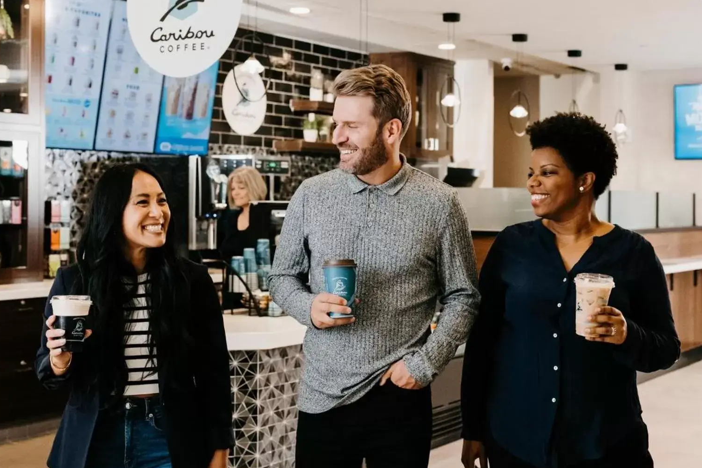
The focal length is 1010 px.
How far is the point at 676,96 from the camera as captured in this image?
10.3 meters

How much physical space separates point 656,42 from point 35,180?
208 inches

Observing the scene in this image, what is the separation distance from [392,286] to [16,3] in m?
4.80

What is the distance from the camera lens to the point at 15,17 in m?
6.39

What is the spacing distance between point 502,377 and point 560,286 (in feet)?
0.90

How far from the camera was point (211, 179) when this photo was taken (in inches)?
313

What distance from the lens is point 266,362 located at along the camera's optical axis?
4.63m

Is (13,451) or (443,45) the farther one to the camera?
(443,45)

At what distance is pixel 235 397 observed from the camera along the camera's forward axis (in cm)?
461

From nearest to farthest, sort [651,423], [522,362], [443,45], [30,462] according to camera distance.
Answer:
[522,362] < [30,462] < [651,423] < [443,45]

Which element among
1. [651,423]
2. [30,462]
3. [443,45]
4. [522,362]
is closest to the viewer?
[522,362]

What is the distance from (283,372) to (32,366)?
2201mm

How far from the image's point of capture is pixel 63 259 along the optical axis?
7192mm

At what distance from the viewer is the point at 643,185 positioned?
10585mm

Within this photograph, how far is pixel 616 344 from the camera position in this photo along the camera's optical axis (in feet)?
7.67

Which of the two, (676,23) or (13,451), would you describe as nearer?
(13,451)

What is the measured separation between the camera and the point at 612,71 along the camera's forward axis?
10517mm

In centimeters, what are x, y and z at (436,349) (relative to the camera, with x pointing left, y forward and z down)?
(-21, 241, 28)

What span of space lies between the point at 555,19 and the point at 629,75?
3.30 meters

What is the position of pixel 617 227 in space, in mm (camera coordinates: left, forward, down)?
(-682, 2572, -17)

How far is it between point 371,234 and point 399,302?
178 mm

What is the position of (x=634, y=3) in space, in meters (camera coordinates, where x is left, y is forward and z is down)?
(-1.92, 6.82, -1.57)

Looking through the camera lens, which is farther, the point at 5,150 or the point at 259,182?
the point at 259,182
